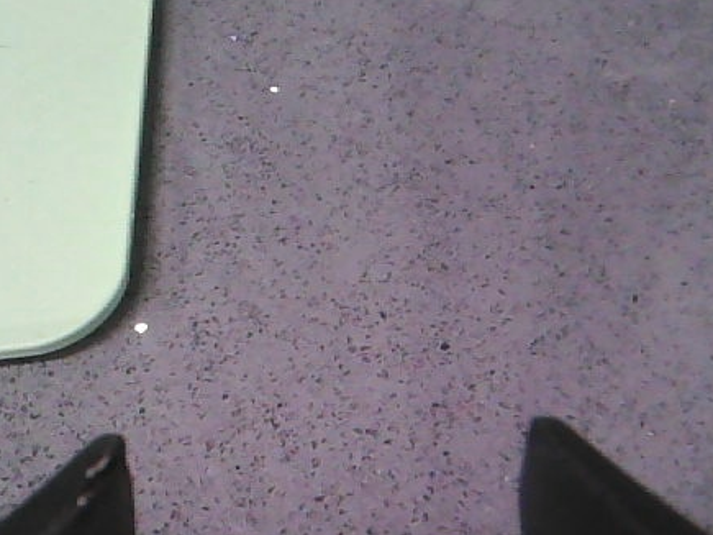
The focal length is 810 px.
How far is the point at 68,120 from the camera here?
38.4 centimetres

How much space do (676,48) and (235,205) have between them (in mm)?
220

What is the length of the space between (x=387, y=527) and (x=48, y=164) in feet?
0.742

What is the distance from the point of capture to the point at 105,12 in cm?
43.4

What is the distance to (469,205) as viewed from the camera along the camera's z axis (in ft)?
1.111

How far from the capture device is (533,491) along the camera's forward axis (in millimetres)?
110

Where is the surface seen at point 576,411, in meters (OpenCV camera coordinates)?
(0.075, 0.049, 0.281)

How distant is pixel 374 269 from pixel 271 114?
106 mm

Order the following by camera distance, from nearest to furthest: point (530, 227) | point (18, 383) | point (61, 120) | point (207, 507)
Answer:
point (207, 507) → point (18, 383) → point (530, 227) → point (61, 120)

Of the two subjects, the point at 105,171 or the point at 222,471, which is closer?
the point at 222,471

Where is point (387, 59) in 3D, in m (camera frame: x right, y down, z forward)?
(0.015, -0.102, 0.399)

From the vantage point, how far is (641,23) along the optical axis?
0.401 metres

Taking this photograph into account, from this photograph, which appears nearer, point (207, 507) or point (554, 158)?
point (207, 507)

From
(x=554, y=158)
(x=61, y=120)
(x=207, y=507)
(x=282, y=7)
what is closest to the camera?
(x=207, y=507)

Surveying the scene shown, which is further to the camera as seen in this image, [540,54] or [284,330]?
[540,54]

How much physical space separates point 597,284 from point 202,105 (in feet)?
0.659

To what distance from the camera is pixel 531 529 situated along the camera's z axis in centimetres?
11.1

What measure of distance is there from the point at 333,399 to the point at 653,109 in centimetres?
19.8

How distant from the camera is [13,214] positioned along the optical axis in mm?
349

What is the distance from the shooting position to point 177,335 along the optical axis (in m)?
0.309

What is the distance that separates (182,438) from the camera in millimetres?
283

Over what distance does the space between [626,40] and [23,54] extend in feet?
0.996

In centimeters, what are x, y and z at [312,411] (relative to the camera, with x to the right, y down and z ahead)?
(-1.6, 5.1, 28.6)
